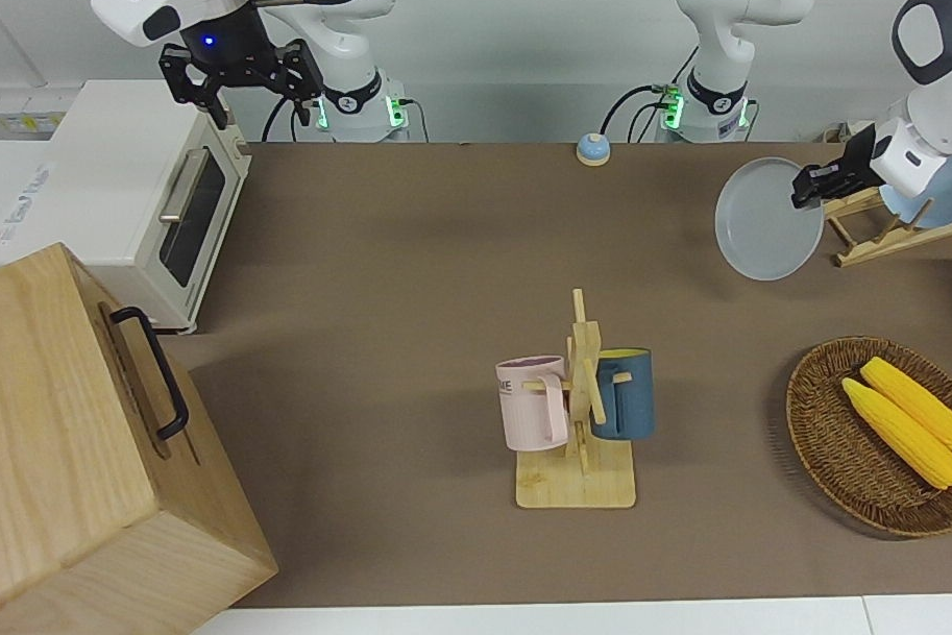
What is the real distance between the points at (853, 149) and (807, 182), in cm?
6.9
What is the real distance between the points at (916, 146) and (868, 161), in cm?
6.5
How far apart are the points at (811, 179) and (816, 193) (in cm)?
5.4
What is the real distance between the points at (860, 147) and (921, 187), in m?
0.09
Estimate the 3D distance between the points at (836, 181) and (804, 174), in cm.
4.6
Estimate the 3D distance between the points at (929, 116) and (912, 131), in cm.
2.4
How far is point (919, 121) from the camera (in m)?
0.73
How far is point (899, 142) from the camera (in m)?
0.74
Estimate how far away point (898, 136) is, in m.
0.74
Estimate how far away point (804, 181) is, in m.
0.87
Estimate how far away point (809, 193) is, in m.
0.88
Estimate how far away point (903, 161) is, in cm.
73.7
